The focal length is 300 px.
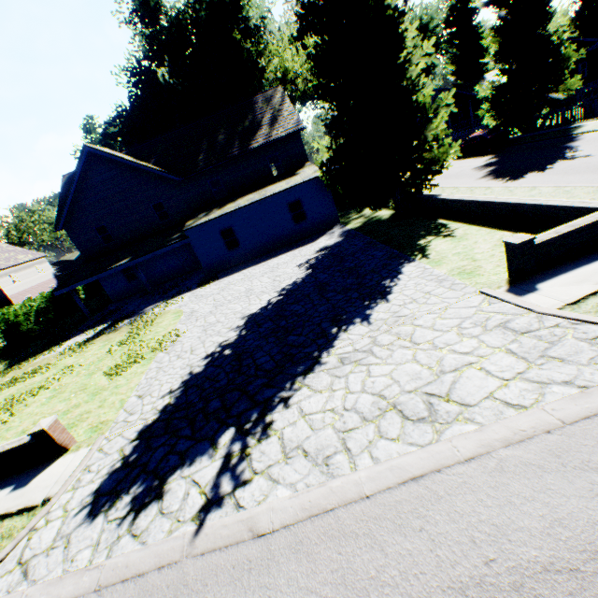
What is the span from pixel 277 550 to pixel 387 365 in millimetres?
3532

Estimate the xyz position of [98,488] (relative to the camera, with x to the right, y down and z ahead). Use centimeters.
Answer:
(-392, 370, 585)

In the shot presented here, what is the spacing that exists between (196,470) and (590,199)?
13187 millimetres

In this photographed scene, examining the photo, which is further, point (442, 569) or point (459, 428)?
point (459, 428)

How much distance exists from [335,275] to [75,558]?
10.1m

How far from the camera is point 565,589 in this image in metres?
2.62

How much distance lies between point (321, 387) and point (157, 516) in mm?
3479

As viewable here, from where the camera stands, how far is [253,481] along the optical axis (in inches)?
186

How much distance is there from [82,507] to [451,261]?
10.8 m

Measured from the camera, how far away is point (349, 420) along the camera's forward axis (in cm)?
509

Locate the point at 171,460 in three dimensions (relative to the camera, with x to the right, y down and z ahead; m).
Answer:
(-2.47, 3.12, 5.79)

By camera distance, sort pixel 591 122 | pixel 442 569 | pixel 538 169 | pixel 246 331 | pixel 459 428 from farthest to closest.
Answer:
pixel 591 122
pixel 538 169
pixel 246 331
pixel 459 428
pixel 442 569

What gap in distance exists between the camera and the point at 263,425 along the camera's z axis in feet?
18.8

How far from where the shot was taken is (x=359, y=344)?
23.2 feet

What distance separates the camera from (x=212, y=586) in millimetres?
3643

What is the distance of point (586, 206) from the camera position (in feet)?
24.4

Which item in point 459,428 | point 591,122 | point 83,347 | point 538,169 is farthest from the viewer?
point 591,122

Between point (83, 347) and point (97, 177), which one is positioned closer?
point (83, 347)

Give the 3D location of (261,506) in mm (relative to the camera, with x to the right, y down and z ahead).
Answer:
(-545, 2996, 4309)

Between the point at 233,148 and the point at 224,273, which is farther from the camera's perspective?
the point at 233,148

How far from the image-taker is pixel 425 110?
12.7 m

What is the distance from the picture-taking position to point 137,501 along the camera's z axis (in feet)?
17.1

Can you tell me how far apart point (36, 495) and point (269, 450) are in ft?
17.5
